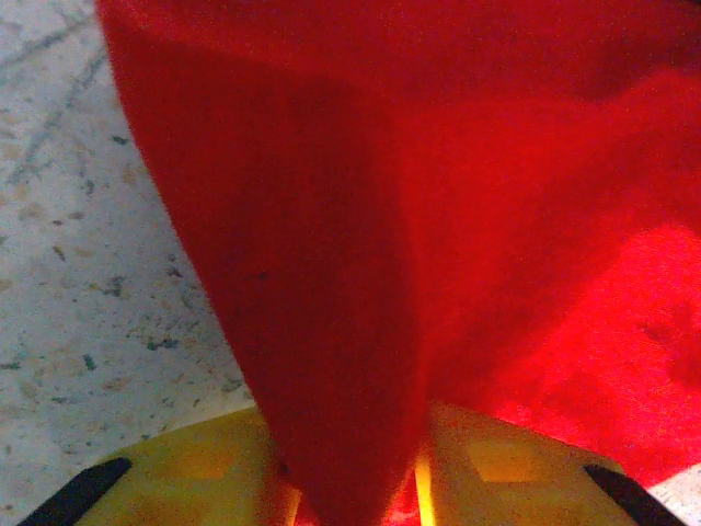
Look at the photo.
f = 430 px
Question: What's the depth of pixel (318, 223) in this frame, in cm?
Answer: 7.2cm

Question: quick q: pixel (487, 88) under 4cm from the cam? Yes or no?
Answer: No

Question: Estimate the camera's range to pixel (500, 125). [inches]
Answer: 3.2in

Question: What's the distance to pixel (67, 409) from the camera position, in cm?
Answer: 7.1cm

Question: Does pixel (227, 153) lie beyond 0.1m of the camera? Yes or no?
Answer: No

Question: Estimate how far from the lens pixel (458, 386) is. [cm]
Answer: 9.4cm

